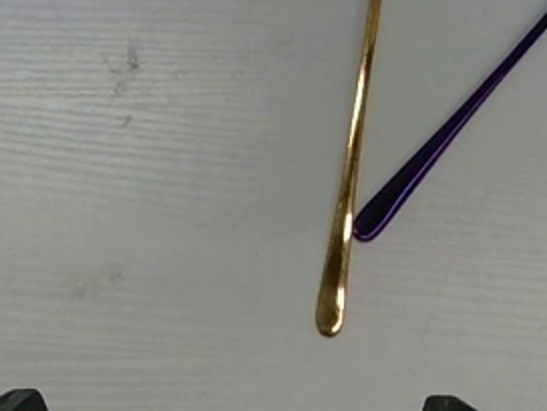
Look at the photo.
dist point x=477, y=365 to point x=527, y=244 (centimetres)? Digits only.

5.4

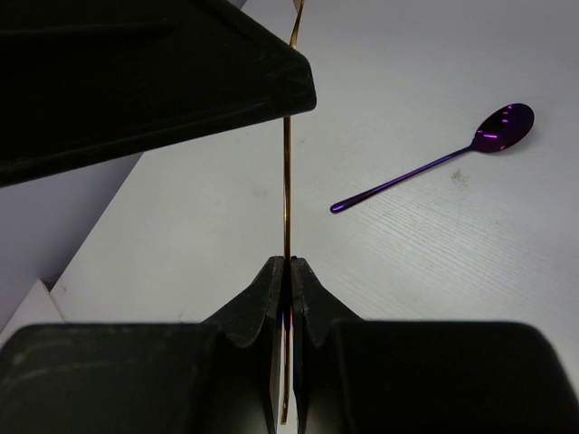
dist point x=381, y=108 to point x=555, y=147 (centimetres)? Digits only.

17.5

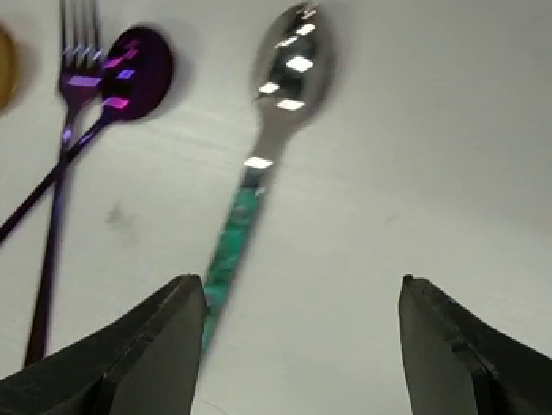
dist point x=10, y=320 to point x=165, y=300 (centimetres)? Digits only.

23.5

